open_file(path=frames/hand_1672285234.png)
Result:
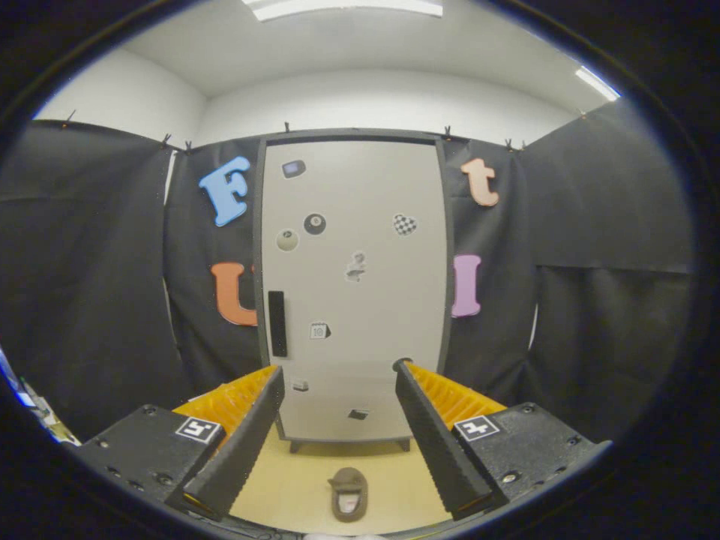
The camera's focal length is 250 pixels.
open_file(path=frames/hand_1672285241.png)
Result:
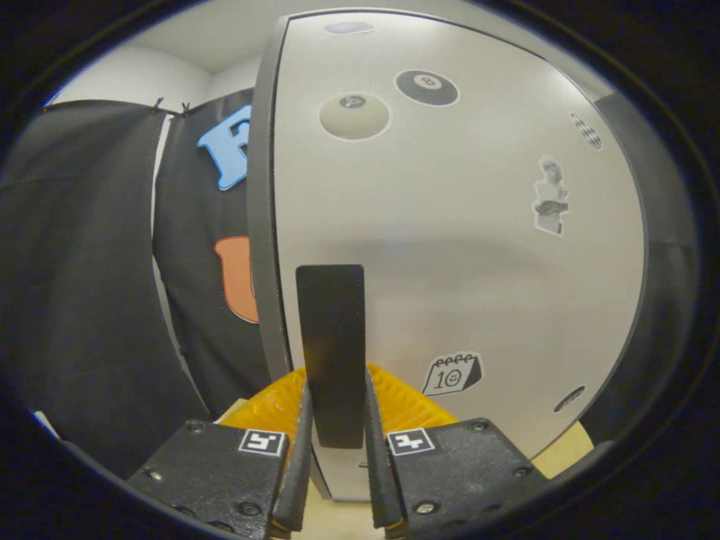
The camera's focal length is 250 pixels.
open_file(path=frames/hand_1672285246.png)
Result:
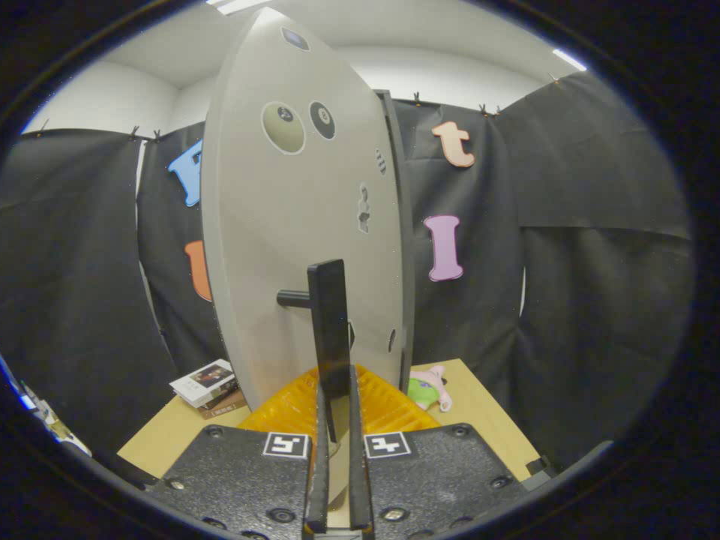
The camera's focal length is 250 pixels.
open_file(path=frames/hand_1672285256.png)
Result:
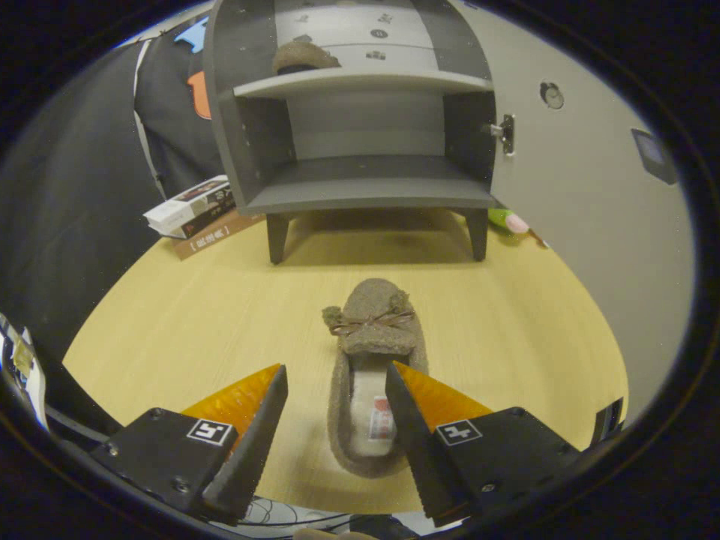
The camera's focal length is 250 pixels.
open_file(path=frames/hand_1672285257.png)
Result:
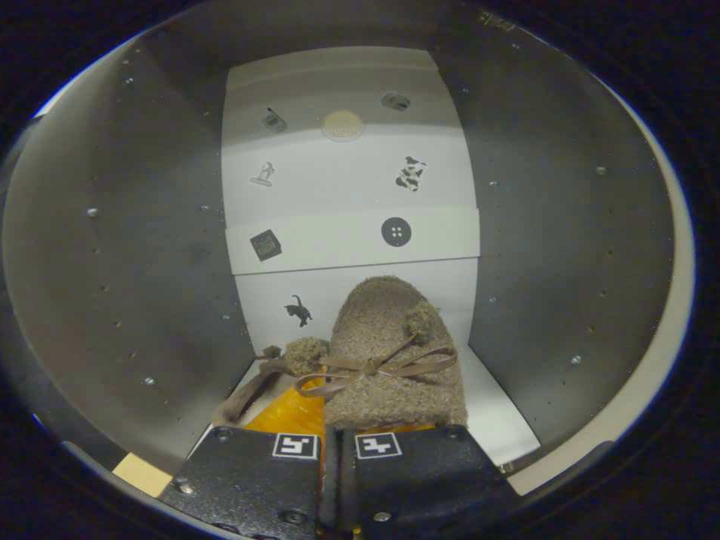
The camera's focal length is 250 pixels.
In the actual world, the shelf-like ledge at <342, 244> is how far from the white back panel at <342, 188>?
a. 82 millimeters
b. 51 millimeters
a
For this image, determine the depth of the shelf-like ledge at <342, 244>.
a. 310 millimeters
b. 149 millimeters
a
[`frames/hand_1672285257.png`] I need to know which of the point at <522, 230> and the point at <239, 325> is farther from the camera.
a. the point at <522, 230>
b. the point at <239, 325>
b
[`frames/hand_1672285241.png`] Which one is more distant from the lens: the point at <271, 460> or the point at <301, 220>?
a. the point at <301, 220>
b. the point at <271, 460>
a
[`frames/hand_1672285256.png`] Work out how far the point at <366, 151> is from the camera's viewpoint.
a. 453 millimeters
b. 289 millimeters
a
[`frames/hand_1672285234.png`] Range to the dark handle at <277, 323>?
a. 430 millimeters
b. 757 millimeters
a
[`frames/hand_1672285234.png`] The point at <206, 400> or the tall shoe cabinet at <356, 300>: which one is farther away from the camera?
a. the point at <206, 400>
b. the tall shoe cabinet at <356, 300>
b
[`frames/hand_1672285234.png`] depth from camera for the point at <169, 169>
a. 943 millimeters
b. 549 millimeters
a
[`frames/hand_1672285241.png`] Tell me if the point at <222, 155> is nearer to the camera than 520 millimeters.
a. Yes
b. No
b
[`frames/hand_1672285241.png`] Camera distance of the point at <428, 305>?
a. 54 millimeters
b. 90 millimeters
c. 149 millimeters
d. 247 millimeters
c
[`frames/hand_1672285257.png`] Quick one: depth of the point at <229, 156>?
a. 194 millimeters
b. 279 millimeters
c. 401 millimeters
b
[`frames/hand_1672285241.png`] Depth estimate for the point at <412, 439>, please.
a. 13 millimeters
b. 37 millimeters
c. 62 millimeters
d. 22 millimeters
c
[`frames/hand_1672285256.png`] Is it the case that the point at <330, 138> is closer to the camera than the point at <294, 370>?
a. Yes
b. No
b
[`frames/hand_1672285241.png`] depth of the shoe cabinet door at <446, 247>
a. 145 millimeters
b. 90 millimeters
a
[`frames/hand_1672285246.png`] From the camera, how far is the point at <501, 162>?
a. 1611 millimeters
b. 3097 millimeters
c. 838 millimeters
c
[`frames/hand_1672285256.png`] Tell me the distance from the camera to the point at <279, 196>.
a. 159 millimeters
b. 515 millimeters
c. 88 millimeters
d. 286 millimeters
d
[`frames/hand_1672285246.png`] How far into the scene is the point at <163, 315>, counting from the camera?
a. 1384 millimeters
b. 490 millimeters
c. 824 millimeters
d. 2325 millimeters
c
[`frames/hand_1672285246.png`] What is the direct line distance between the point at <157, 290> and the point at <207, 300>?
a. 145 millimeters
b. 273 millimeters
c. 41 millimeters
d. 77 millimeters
b
